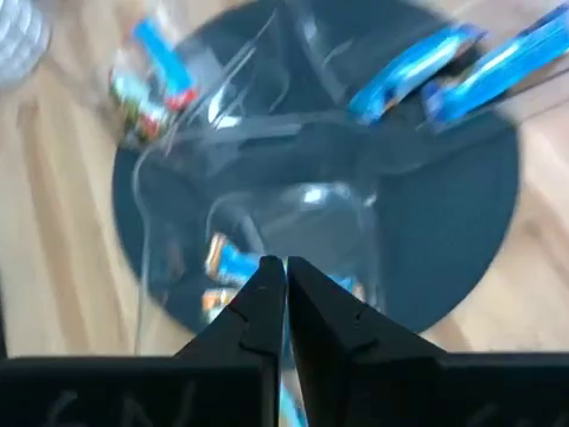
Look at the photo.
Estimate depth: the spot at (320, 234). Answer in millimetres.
It's roughly 336 millimetres from the lens.
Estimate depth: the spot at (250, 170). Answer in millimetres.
It's roughly 341 millimetres from the lens.
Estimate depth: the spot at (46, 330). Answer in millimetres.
It's roughly 372 millimetres from the lens.
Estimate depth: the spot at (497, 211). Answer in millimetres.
It's roughly 310 millimetres from the lens.
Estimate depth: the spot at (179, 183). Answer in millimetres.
It's roughly 377 millimetres from the lens.
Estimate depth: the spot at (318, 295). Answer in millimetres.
It's roughly 81 millimetres from the lens.
